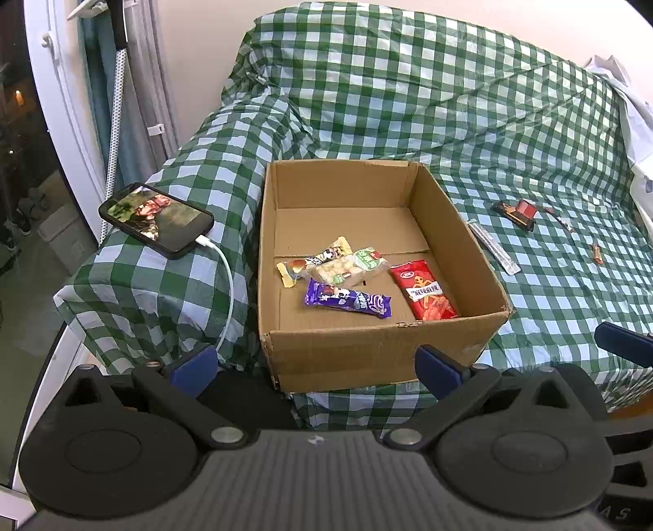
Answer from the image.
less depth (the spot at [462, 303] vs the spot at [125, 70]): the spot at [462, 303]
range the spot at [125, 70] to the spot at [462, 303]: 0.929 meters
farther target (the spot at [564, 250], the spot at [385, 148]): the spot at [385, 148]
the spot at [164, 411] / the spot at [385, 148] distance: 0.800 meters
